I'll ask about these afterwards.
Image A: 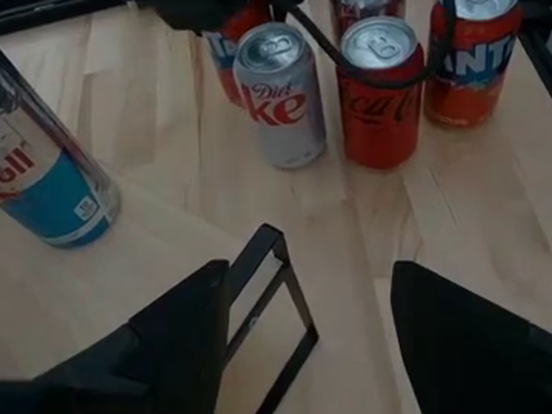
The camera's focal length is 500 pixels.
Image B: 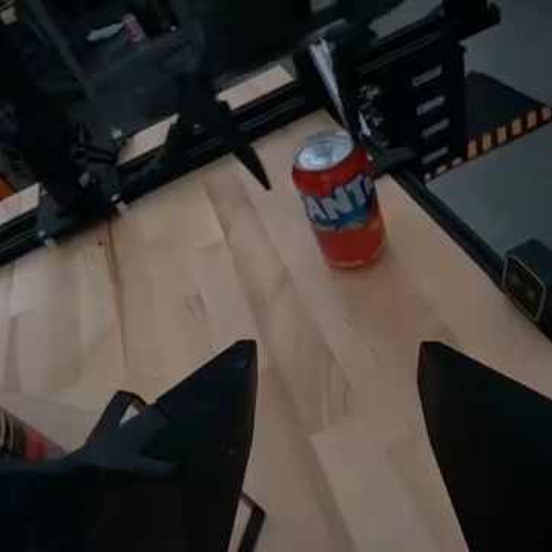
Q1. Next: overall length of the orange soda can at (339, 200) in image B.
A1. 0.124 metres.

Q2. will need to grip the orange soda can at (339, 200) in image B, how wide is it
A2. 0.063 metres.

